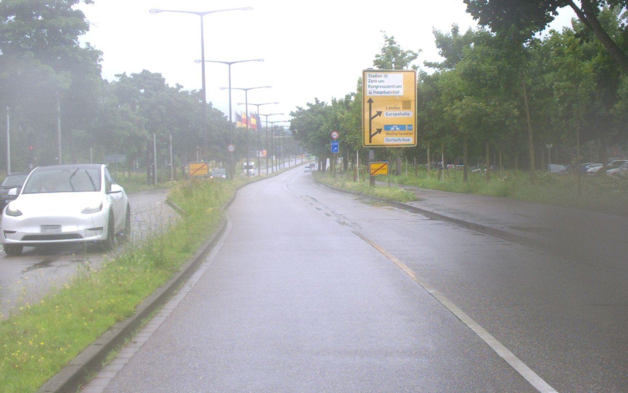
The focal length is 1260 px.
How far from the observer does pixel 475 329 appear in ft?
38.7

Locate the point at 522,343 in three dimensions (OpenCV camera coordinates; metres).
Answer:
(1.82, 1.27, 10.96)

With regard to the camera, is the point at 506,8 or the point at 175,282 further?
the point at 506,8

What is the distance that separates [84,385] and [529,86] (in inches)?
1777

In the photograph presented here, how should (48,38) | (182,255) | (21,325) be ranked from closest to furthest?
(21,325)
(182,255)
(48,38)

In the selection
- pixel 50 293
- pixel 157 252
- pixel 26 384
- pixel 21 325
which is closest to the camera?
pixel 26 384

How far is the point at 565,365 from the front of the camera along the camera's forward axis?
32.1 ft

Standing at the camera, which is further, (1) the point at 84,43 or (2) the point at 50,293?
(1) the point at 84,43

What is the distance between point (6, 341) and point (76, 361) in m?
0.93

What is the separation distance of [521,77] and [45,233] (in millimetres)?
31638

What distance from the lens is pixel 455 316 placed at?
505 inches

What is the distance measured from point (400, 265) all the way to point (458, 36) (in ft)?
171

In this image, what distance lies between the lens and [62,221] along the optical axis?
22.2 meters

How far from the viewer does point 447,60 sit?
6975 centimetres

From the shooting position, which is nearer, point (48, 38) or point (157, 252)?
point (157, 252)

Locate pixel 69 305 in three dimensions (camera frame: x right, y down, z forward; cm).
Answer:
(-225, 100, 1156)

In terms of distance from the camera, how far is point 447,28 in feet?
231

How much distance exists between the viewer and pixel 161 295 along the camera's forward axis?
44.1ft

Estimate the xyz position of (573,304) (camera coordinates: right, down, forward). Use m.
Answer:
(2.94, 1.22, 14.26)

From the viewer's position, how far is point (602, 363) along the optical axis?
9752mm

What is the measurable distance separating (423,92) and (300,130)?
717 cm

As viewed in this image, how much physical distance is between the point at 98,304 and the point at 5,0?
58.4 meters

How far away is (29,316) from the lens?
9.65 metres
